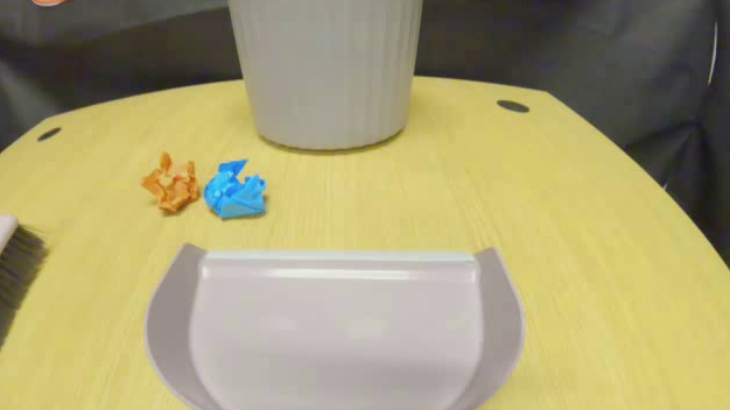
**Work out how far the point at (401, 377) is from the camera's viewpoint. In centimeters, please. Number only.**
19.2

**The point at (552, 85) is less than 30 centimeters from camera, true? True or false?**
false

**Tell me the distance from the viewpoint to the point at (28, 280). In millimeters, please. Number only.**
246

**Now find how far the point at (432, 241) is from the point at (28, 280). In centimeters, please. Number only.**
36.4

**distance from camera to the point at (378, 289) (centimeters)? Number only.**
24.6

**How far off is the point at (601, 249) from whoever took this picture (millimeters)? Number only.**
305

